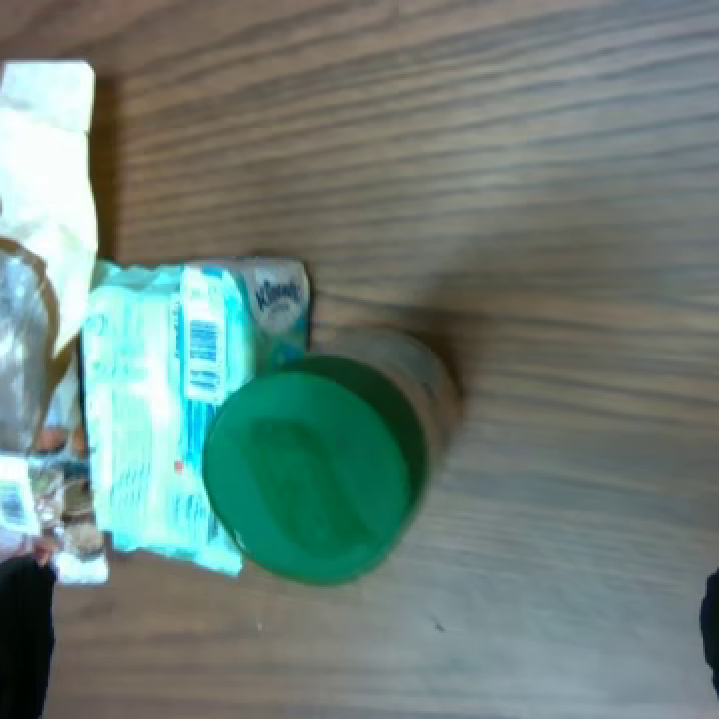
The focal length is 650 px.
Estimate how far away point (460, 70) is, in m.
0.234
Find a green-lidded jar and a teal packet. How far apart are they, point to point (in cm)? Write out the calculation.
Green-lidded jar: pixel (326, 442), depth ≈ 18.4 cm
Teal packet: pixel (196, 326), depth ≈ 22.7 cm
Difference in the image plane ≈ 6.1 cm
Depth difference = 22.7 - 18.4 = 4.3 cm
Distance = √(difference in the image plane² + depth difference²) = √(6.1² + 4.3²) = 7.5 cm
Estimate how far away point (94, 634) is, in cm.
33.6
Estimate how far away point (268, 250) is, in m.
0.267
